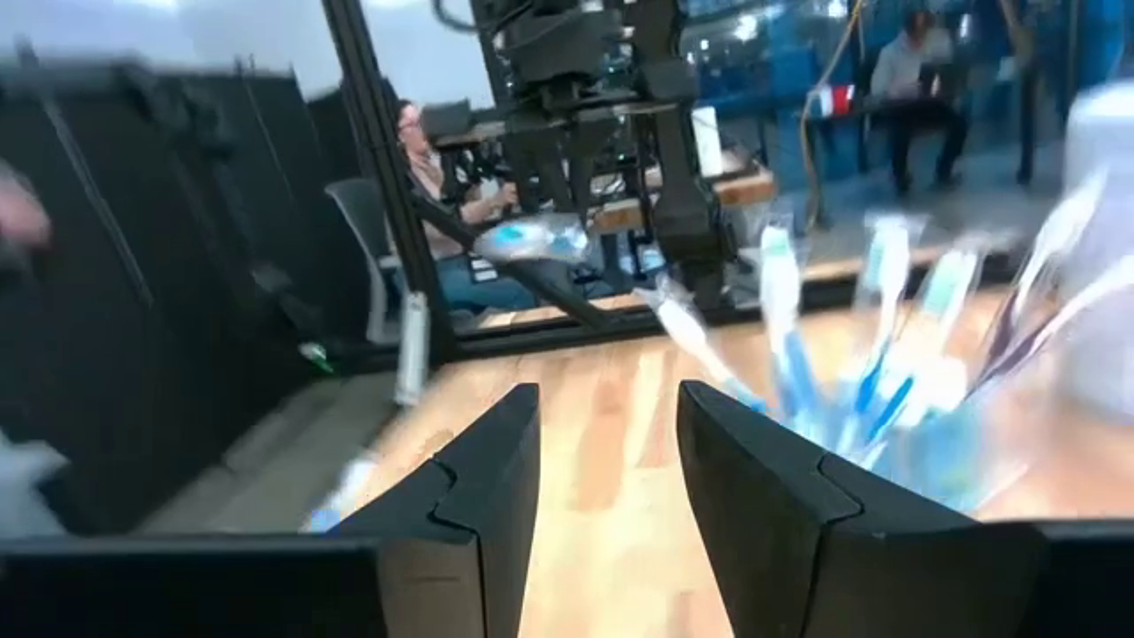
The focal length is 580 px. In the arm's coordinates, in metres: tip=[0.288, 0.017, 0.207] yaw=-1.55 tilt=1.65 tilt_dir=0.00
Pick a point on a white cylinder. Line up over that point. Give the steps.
White cylinder: at (1101, 126)
Going straight down, the gripper lands: below the image
Error right in the image ≈ 0.329 m
Error up in the image ≈ 0.271 m
Image right, in the arm's axes = (cos(yaw), sin(yaw)) = (cos(-1.55), sin(-1.55)) = (0.021, -1.000)
Image up, in the arm's axes = (-sin(yaw), cos(yaw)) = (1.000, 0.021)
Move = error right × image right + error up × image up = 0.329 × (0.021, -1.000) + 0.271 × (1.000, 0.021) = (0.278, -0.323) m
New position = tip + move = (0.288, 0.017) + (0.278, -0.323) = (0.566, -0.306) m
Length of the move = √(0.278² + (-0.323)²) = 0.426 m
Lined up before moving (within 0.02 m)? 0.426 ≥ 0.02, so no
